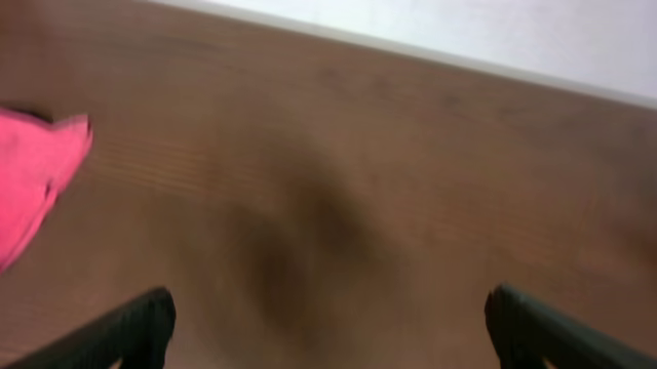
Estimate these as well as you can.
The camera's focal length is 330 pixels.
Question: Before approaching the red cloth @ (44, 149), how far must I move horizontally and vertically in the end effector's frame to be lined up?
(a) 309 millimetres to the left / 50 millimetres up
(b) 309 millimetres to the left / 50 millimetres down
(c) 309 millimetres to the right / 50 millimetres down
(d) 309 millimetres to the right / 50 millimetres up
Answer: b

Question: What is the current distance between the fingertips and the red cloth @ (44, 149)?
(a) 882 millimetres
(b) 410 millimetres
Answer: b

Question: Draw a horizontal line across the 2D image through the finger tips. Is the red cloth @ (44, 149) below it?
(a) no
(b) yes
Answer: a

